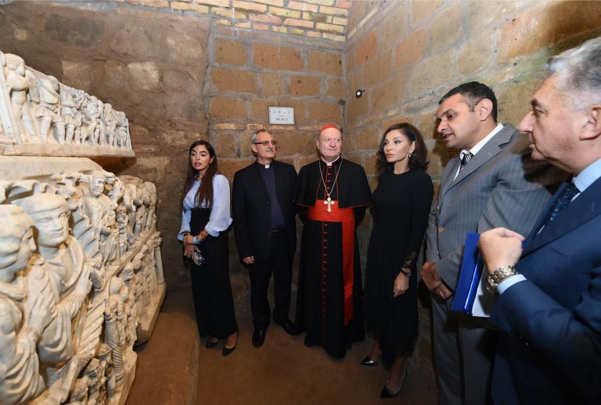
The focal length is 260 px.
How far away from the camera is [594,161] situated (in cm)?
83

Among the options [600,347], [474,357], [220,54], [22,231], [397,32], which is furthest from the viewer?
[220,54]

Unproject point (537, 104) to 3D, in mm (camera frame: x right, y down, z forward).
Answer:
(839, -348, 915)

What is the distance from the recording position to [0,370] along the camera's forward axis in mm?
747

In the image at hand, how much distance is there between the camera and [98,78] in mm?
2621

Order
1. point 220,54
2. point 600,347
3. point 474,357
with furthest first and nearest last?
1. point 220,54
2. point 474,357
3. point 600,347

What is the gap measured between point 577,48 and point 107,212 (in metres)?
2.25

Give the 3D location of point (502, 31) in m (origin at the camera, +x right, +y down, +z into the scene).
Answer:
(1.26, -1.07, 1.62)

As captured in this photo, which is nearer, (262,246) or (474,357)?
(474,357)

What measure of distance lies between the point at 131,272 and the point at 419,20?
306 centimetres

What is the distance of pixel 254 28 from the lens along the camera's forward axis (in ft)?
9.95

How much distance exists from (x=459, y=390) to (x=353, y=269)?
1254 millimetres

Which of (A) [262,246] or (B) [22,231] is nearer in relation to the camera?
(B) [22,231]

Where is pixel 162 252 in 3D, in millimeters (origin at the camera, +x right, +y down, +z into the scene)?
(-1647, 600, 3082)

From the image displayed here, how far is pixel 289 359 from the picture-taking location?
2.73 meters

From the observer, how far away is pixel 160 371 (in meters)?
1.84

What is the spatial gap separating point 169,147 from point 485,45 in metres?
3.01

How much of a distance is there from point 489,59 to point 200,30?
9.19 ft

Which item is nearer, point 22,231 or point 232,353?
point 22,231

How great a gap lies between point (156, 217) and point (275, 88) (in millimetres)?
2081

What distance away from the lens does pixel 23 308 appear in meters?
0.90

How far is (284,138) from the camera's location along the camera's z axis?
330 centimetres

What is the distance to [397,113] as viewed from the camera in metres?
2.57
